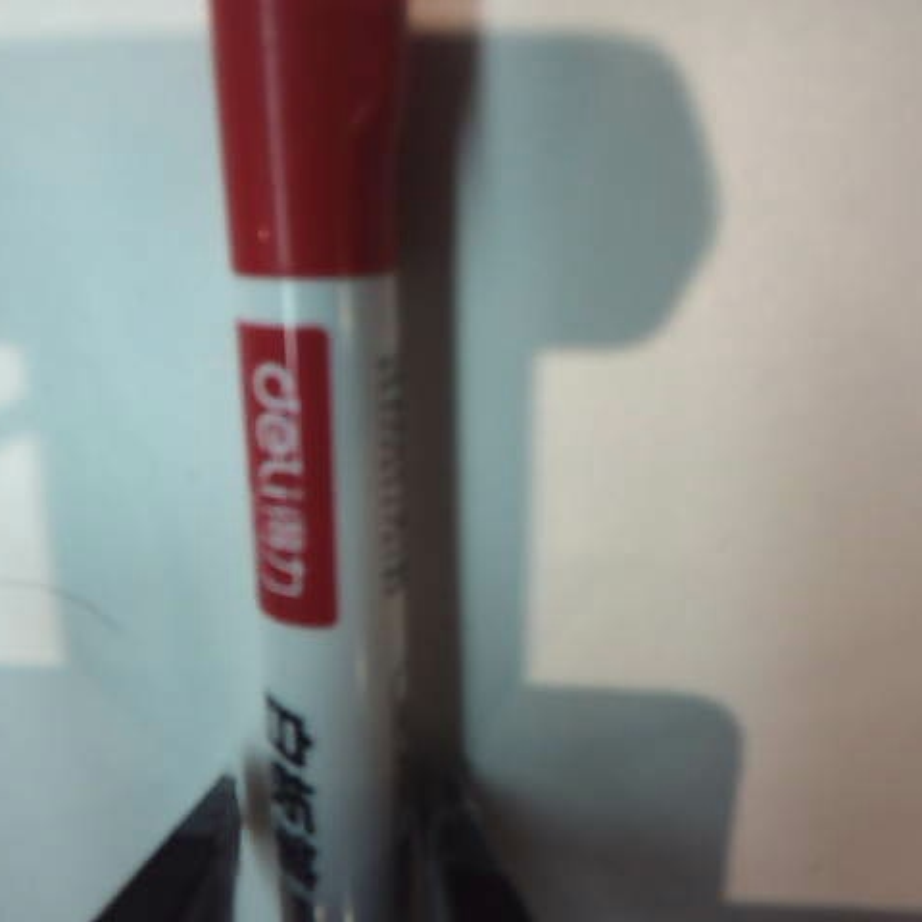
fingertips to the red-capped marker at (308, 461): 4 cm
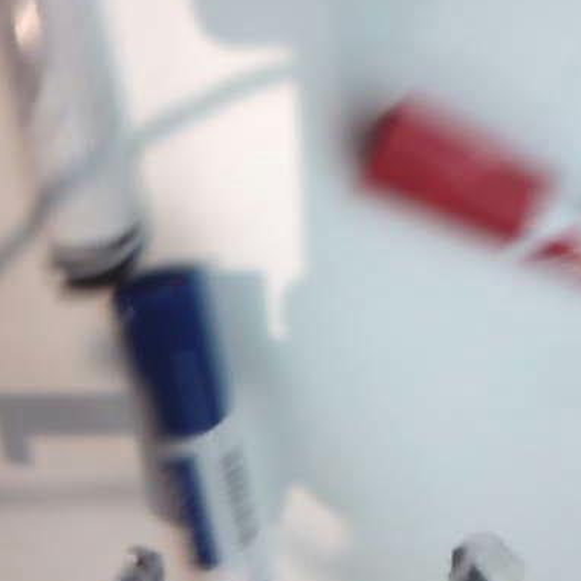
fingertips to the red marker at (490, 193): 7 cm
